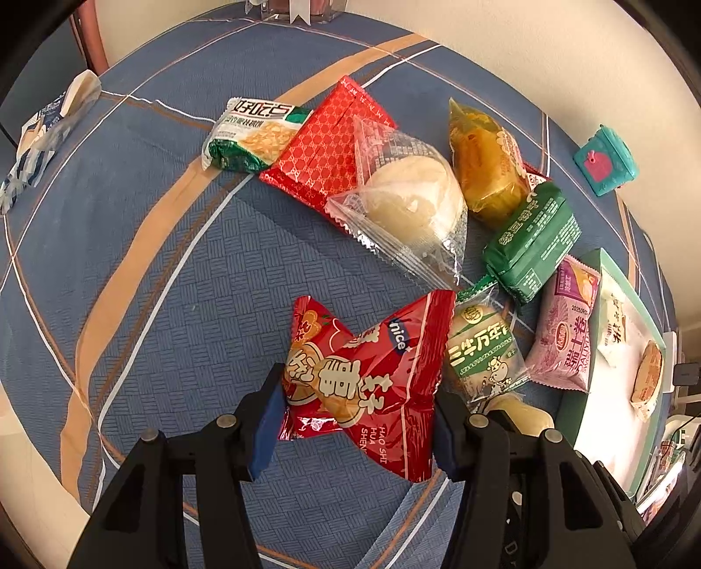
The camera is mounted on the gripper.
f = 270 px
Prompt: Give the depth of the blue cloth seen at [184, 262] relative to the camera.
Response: Roughly 5.3 in from the viewpoint.

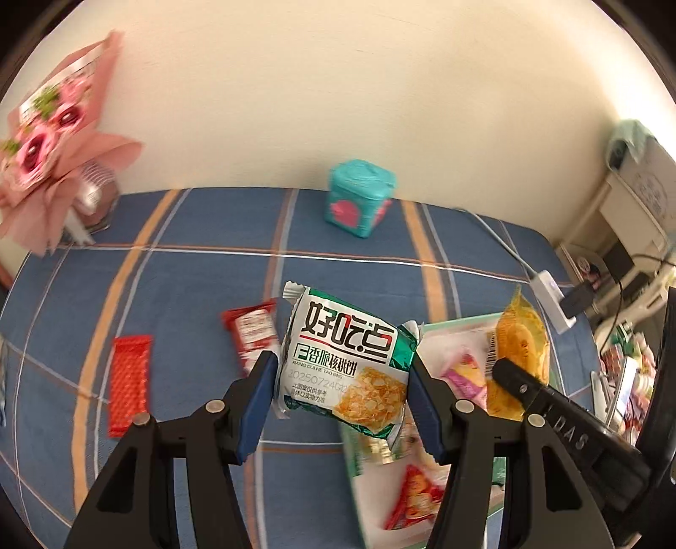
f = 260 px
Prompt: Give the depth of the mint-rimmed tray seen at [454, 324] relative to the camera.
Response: Roughly 11.4 in from the viewpoint.

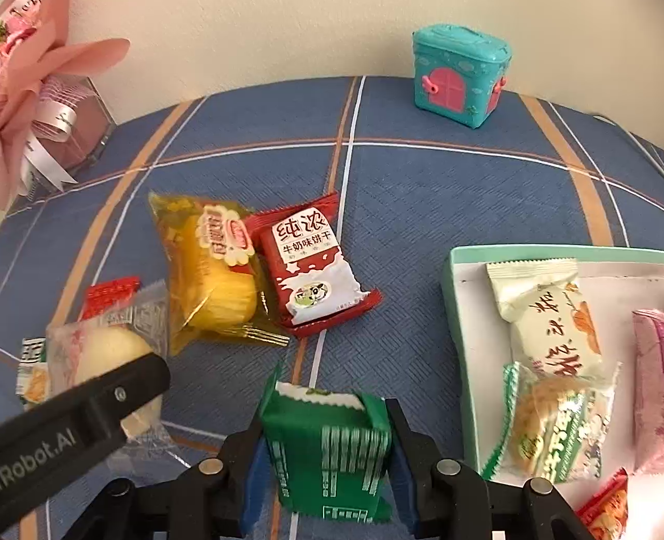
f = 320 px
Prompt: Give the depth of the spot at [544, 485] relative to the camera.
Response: Roughly 2.1 in from the viewpoint.

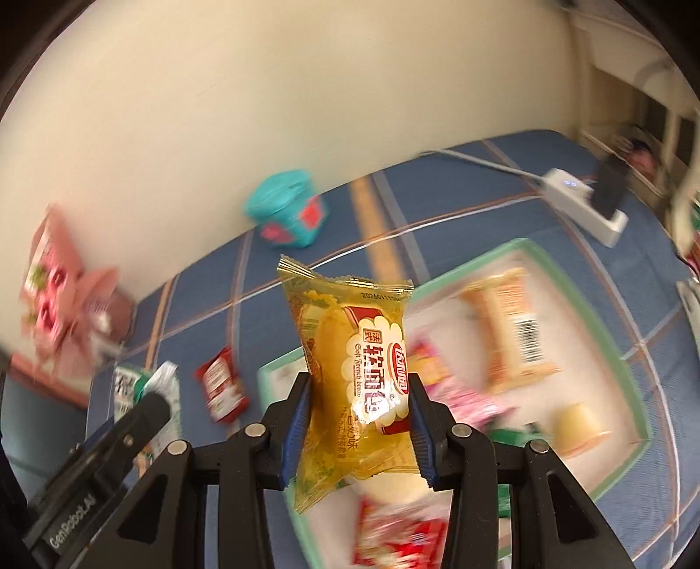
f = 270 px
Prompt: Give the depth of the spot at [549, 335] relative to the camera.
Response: Roughly 7.7 in from the viewpoint.

